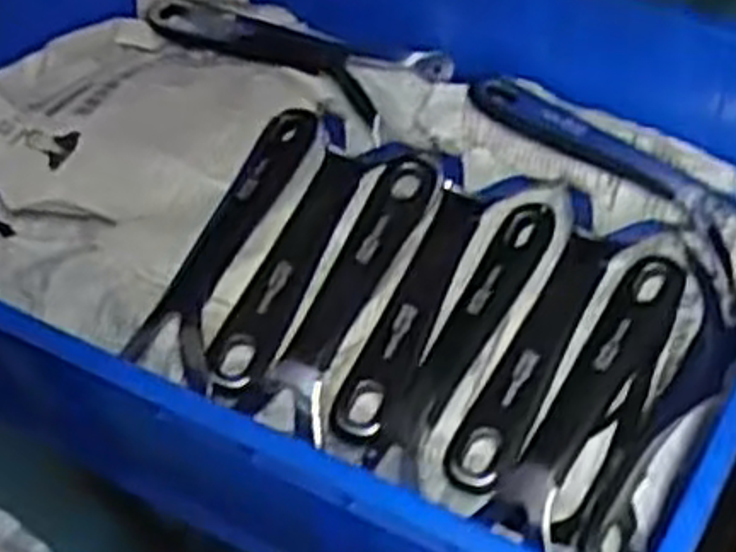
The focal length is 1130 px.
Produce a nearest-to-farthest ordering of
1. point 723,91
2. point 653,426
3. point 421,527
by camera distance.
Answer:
1. point 421,527
2. point 653,426
3. point 723,91

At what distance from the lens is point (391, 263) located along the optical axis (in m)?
0.66

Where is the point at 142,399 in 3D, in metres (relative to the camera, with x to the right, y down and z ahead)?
(-0.104, 0.057, 0.545)

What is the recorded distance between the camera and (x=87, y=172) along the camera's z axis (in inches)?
28.24

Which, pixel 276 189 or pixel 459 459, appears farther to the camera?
pixel 276 189

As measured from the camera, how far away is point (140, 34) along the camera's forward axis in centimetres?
81.5

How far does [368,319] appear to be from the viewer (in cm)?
66.6

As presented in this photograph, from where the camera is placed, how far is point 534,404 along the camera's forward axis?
0.60 m

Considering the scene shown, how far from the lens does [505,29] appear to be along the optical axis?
0.72m

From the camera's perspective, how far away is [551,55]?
28.24 inches

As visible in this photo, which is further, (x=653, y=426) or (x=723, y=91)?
(x=723, y=91)

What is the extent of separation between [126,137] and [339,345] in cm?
20.4

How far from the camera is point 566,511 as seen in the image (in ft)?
1.95

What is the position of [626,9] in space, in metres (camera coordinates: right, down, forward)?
(0.151, -0.157, 0.650)

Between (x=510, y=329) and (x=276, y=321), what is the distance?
0.438 feet

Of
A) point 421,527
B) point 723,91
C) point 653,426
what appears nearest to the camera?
point 421,527

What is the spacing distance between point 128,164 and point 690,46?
13.87 inches

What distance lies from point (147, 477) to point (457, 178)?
0.26 m

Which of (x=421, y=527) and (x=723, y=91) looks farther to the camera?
(x=723, y=91)

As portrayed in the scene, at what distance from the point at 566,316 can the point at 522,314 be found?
1.00 inches

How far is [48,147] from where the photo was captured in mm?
715

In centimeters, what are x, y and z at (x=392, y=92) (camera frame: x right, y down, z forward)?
(1.7, -12.4, 76.7)

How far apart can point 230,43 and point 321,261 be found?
0.702 feet
